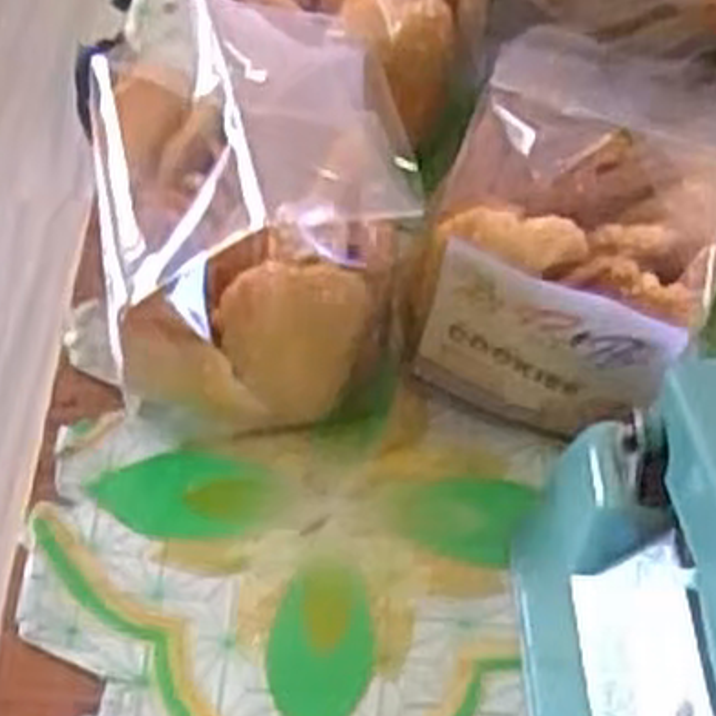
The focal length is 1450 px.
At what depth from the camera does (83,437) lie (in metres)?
0.453

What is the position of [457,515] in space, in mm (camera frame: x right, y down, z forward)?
(30, 48, 441)

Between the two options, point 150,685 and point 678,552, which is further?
point 150,685

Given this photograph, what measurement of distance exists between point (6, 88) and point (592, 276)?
117.8 centimetres

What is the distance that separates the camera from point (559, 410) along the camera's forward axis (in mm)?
434

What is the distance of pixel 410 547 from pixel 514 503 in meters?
0.034

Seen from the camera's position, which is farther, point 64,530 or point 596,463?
point 64,530

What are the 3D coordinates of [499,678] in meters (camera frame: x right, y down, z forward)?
(0.040, 0.090, 0.414)

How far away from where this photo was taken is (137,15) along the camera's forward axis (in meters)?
0.547

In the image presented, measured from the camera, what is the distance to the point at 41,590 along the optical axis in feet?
1.392

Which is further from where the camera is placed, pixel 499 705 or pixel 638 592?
pixel 499 705

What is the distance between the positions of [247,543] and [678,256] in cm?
15.1

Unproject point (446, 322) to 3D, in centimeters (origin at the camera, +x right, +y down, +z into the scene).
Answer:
(2.6, -1.1, 43.0)

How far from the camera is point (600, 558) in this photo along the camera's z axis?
0.367 meters

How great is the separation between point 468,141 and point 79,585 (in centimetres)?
17.2

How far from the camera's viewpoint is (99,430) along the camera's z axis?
45.4 cm

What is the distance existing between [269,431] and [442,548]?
65 millimetres

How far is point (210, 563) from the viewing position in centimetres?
43.1

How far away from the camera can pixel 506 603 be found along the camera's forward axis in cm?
42.5

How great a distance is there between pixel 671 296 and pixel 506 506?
3.60 inches

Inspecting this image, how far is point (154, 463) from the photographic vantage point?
1.467 feet
